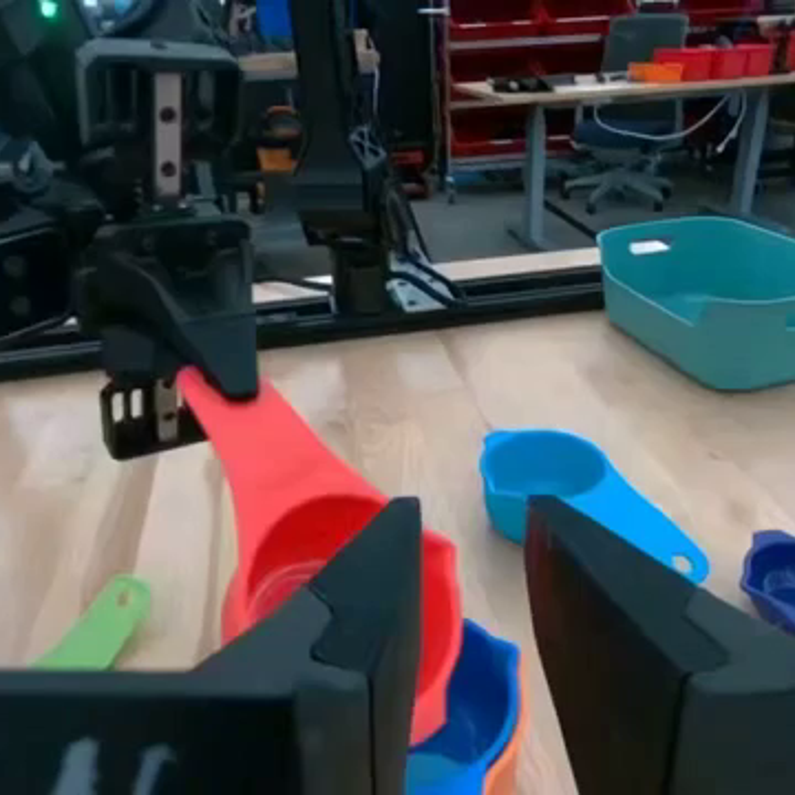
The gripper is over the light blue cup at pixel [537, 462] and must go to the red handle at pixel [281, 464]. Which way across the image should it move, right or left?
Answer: left
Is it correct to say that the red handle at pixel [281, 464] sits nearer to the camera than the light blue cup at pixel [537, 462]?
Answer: yes
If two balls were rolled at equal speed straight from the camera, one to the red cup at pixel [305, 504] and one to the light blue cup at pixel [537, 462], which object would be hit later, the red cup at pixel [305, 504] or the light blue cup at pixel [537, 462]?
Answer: the light blue cup
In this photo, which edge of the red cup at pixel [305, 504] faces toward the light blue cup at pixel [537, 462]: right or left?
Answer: right
